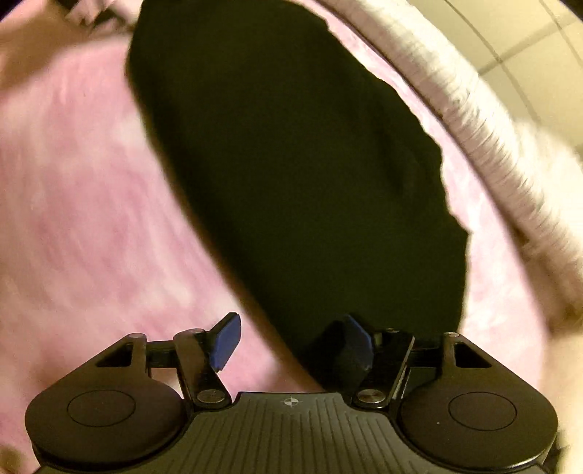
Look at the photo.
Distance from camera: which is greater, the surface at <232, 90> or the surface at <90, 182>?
That's the surface at <232, 90>.
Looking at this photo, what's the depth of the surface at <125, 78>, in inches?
Depth: 6 inches.
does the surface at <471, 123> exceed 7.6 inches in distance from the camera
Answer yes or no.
yes
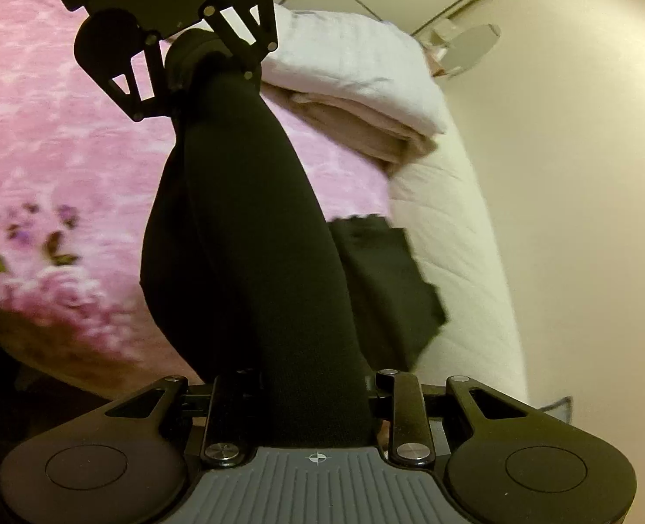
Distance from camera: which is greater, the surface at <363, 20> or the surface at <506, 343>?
That's the surface at <363, 20>.
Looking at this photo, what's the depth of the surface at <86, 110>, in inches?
Depth: 17 inches.
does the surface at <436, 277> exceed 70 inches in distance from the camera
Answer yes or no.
no
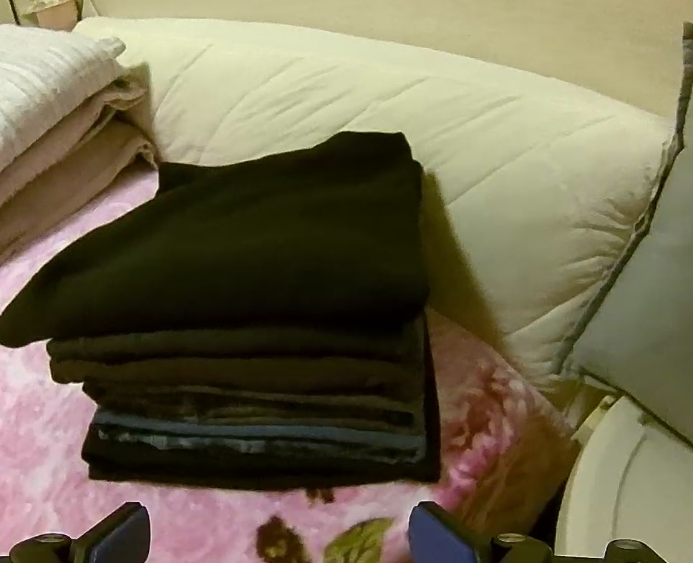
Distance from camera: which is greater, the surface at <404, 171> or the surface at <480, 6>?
That's the surface at <480, 6>.
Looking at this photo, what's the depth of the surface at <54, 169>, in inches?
Depth: 35 inches.
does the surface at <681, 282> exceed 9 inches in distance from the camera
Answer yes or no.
yes
